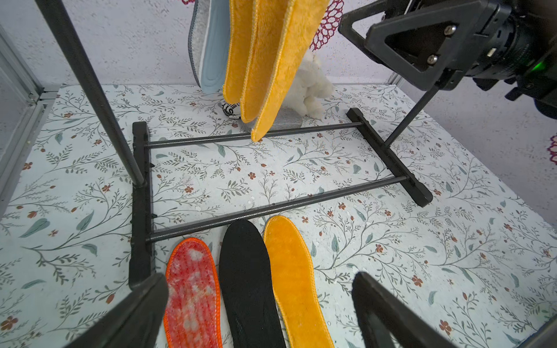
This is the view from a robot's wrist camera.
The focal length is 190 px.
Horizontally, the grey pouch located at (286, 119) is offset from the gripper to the right.
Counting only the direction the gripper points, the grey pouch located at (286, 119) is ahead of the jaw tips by 0.442 m.
